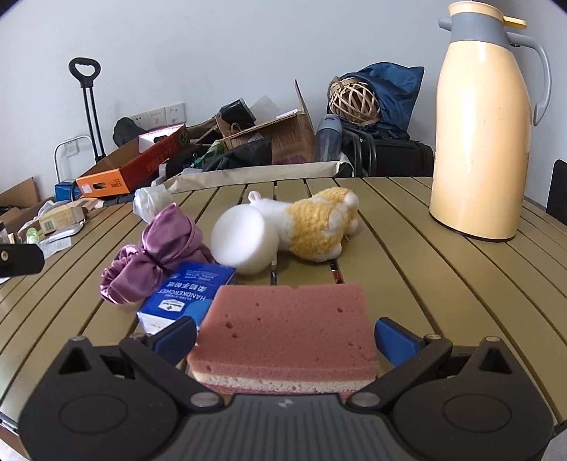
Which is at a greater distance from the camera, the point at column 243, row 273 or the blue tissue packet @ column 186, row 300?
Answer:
The point at column 243, row 273.
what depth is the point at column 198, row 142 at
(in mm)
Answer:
925 millimeters.
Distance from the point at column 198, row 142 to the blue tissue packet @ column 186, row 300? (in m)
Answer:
0.861 meters.
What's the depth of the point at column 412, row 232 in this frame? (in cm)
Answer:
31.1 centimeters.
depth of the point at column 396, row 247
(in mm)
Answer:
282 millimeters.
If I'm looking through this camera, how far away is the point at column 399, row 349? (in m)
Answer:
0.099 meters.
